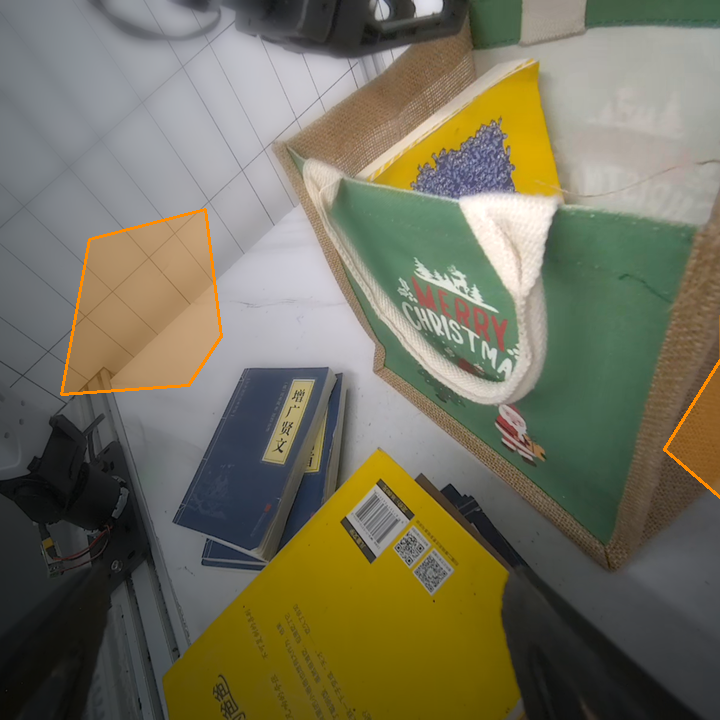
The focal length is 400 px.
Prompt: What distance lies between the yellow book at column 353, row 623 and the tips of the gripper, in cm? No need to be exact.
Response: The fingertips are 16 cm from the yellow book at column 353, row 623.

